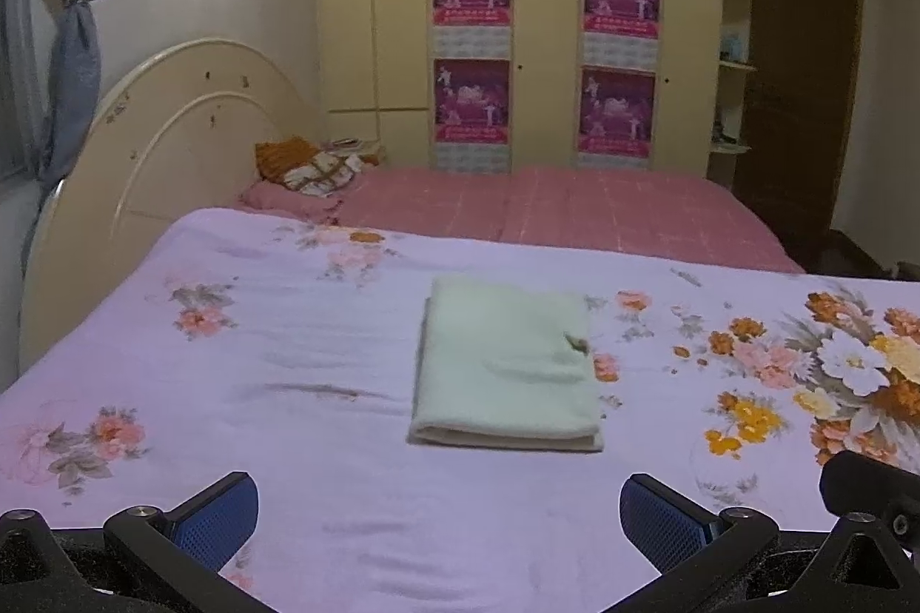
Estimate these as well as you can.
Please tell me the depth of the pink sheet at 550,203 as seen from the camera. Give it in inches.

76.0 inches.

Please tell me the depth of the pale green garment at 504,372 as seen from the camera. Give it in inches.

23.8 inches.

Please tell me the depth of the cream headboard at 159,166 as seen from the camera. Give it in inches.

56.1 inches.

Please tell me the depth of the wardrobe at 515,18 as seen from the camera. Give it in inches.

96.1 inches.

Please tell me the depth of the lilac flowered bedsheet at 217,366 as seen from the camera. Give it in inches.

24.7 inches.

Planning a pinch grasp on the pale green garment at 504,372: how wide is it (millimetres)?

198 millimetres.

